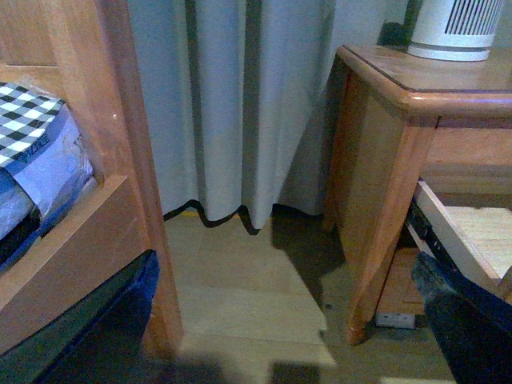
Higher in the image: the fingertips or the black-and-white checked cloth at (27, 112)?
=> the black-and-white checked cloth at (27, 112)
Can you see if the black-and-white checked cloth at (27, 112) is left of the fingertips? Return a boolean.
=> true
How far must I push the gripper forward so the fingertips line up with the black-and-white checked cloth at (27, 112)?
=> 227mm
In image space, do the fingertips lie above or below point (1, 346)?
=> above
